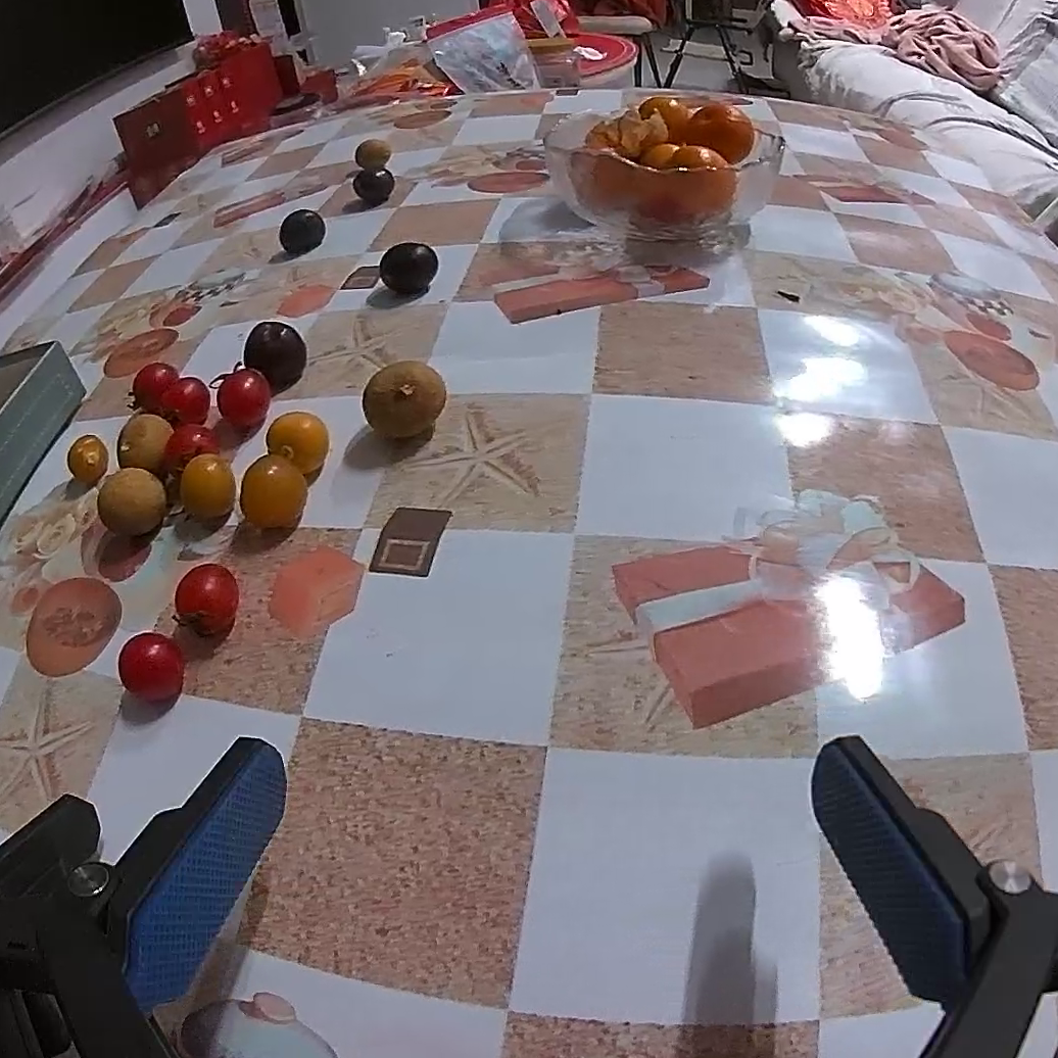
Which way should I slide the picture under the crop box to centre the small red tomato at (206, 593), right or left?
A. right B. left
Answer: A.
If this image were split down the middle into two tiles, which tile would hold the small red tomato at (206, 593), left or right?
A. right B. left
Answer: B.
Sweeping your gaze down the frame from its upper edge, which would you notice first, the tan round fruit at (405, 395) or the small red tomato at (206, 593)?
A. the small red tomato B. the tan round fruit
Answer: B.
Suppose the image were accidentally flipped top-to-bottom. On which side of centre would the orange fruit at (297, 437) then be, left or right?
A. right B. left
Answer: B.
Trimming the picture strip by strip from its bottom, does the tan round fruit at (405, 395) survive longer than the small red tomato at (206, 593)?
A. yes B. no
Answer: A.
